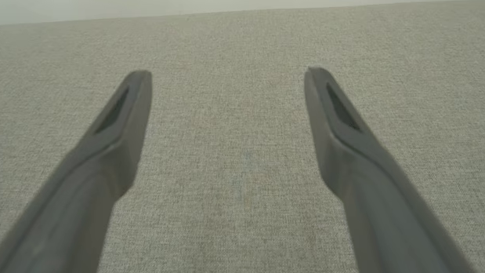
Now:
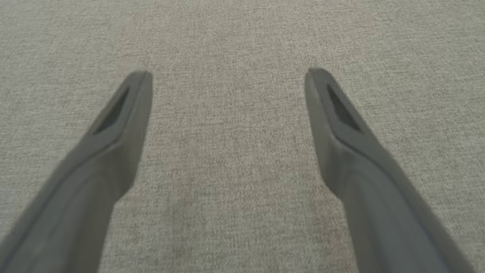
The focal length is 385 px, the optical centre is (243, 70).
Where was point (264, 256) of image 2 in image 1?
[304, 231]
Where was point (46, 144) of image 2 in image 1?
[149, 149]
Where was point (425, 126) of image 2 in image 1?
[421, 158]
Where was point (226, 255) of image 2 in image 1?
[278, 228]
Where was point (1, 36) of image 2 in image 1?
[103, 71]
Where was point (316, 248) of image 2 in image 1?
[340, 229]
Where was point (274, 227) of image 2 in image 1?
[311, 214]
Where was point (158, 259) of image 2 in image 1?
[233, 227]
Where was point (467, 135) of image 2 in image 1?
[450, 166]
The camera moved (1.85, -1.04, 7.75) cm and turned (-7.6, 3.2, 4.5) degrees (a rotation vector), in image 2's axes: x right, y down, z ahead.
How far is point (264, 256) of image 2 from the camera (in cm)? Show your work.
Match in image 1: (304, 231)
Lens distortion: small
Without the rotation = (304, 231) rotated by (7.6, -3.2, -4.5) degrees = (290, 169)
Shift in y = 169 - 256 = -87 px
Pixels from centre = 169 - 70 = 99 px
Depth = (focal length * move down - pixels from centre * move ahead) / shift = (385 * (-1.04) - 99 * 7.75) / (-87) = (-400.4 - 767.25) / (-87) = -1167.65 / (-87) = 13.4 cm
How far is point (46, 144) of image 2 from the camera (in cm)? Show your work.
Match in image 1: (149, 149)
Lens distortion: small
Without the rotation = (149, 149) rotated by (7.6, -3.2, -4.5) degrees = (132, 106)
Shift in x = 132 - 46 = 86 px
Pixels from centre = 132 - 243 = -111 px
Depth = (focal length * move right - pixels from centre * move ahead) / shift = (385 * 1.85 - (-111) * 7.75) / 86 = (712.25 - (-860.25)) / 86 = 1572.5 / 86 = 18.3 cm
